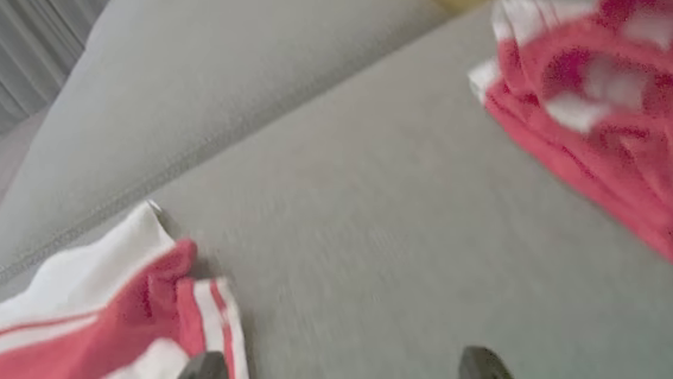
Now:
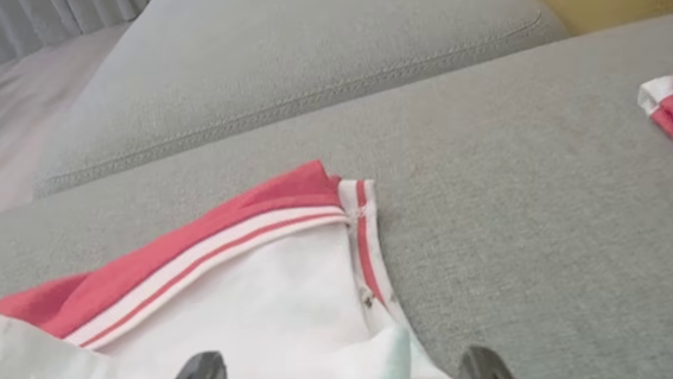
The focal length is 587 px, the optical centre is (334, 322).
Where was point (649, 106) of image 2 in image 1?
[481, 94]
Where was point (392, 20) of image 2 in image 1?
[277, 48]
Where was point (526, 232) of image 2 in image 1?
[366, 254]
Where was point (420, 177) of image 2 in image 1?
[278, 216]
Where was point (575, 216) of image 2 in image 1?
[410, 227]
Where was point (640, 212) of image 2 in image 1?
[468, 209]
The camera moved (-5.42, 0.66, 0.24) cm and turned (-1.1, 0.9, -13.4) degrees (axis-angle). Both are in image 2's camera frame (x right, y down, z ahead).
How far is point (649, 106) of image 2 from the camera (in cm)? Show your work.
Match in image 1: (481, 94)
Lens distortion: small
Without the rotation = (481, 94) rotated by (1.1, -0.9, 13.4) degrees = (522, 122)
Parallax in x = 522 - 649 = -127 px
Pixels from centre = 522 - 334 = 188 px
Depth = (focal length · move right - pixels from centre · move ahead) / parallax = (587 · (-5.42) - 188 · 0.24) / (-127) = (-3181.54 - 45.12) / (-127) = -3226.66 / (-127) = 25.4 cm
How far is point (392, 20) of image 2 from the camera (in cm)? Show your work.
Match in image 1: (277, 48)
Lens distortion: small
Without the rotation = (277, 48) rotated by (1.1, -0.9, 13.4) degrees = (334, 27)
Parallax in x = 334 - 392 = -58 px
Pixels from centre = 334 - 334 = 0 px
Depth = (focal length · move right - pixels from centre · move ahead) / parallax = (587 · (-5.42) - 0 · 0.24) / (-58) = (-3181.54 - 0) / (-58) = -3181.54 / (-58) = 54.9 cm
